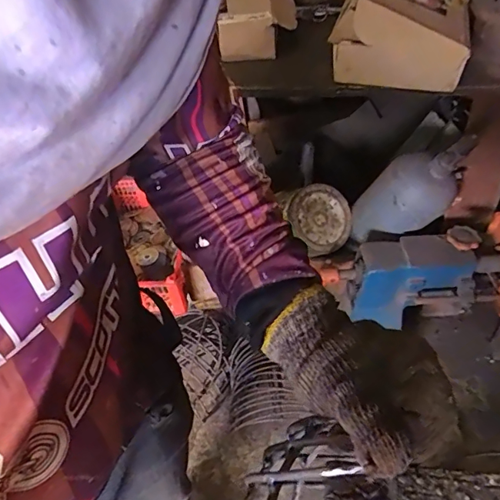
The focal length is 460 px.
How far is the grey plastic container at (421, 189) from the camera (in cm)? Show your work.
Edges: (350, 237), (475, 135)
Physical size ≈ 35.7 cm
Size in the image = √((475 − 350)² + (237 − 135)²) = 161 px
Depth = focal length × physical size ÷ size in the image = 460 × 35.7 ÷ 161 = 102.0 cm
